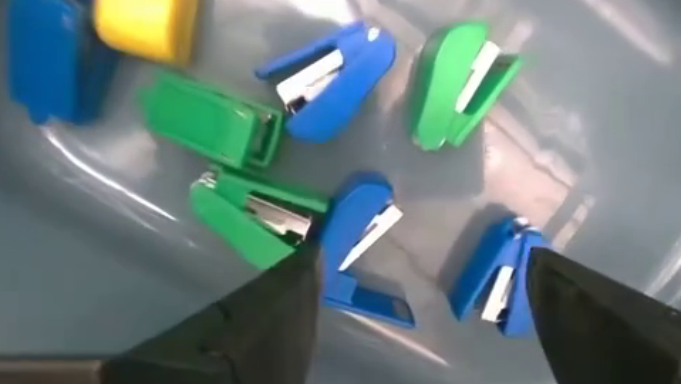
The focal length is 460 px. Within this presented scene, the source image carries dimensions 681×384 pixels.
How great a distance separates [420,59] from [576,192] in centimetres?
7.3

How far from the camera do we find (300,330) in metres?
0.09

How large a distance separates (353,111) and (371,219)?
3.4cm

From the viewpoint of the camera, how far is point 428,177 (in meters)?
0.15

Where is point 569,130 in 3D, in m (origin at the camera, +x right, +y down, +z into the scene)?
(0.079, -0.021, 0.151)

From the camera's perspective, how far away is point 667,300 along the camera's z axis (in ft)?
0.52

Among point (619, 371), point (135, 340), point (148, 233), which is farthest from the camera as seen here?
point (148, 233)

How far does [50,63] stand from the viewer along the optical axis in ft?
0.41

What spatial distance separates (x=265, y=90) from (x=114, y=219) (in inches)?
2.44

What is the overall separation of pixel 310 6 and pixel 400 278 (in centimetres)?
9.4

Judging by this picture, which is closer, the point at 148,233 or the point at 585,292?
the point at 585,292

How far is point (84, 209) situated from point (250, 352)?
4.18 inches

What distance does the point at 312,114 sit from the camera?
134 millimetres

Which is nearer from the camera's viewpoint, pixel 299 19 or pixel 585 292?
pixel 585 292

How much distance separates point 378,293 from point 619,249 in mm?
90

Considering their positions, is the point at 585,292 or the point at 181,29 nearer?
the point at 585,292

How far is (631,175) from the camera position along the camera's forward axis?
155 millimetres

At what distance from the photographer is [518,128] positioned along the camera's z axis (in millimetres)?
150

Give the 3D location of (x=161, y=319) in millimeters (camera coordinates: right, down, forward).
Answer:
(-49, 35, 133)

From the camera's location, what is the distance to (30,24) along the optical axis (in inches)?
4.73

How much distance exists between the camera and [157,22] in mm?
120

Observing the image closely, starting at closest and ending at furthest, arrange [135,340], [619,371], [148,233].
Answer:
[619,371]
[135,340]
[148,233]

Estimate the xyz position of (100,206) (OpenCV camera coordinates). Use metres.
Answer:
(-0.074, 0.005, 0.150)
